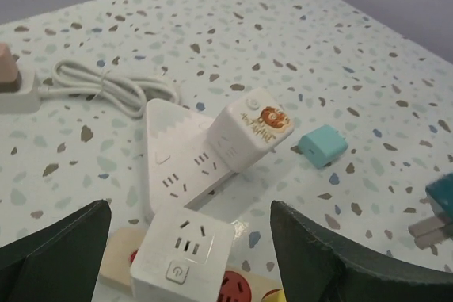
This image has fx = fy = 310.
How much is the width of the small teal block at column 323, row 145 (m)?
0.049
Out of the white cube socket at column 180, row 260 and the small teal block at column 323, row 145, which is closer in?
white cube socket
